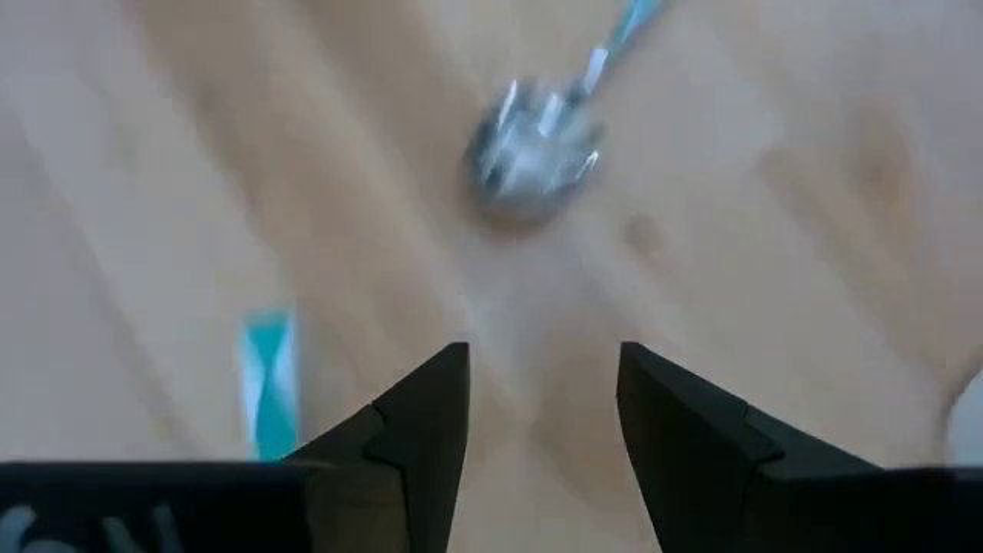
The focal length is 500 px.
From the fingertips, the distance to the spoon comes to 0.08 m.
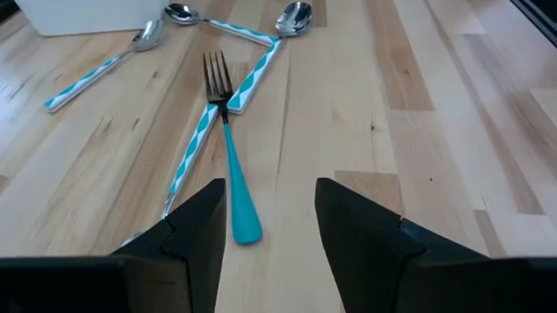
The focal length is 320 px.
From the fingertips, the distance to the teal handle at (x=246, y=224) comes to 0.12 m.
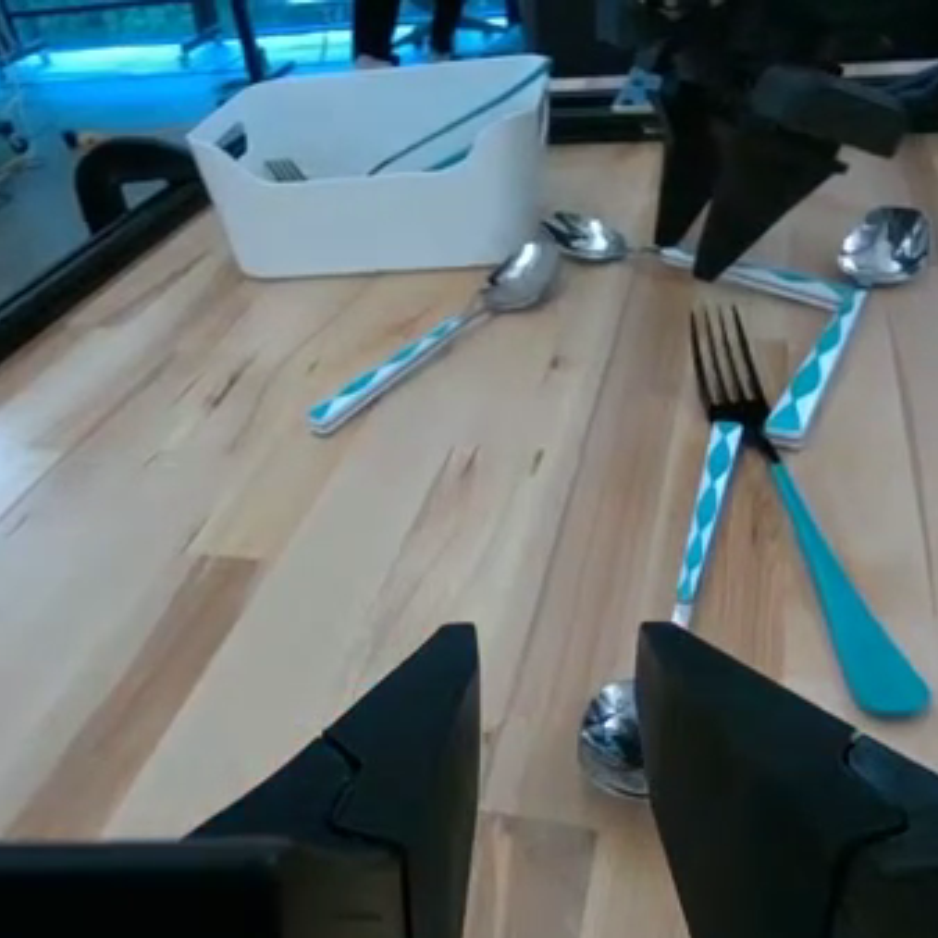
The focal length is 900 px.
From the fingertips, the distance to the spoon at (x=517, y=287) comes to 0.37 m.
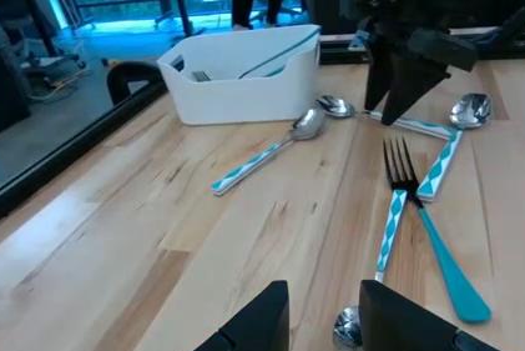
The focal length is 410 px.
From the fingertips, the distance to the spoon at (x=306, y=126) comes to 0.37 m.
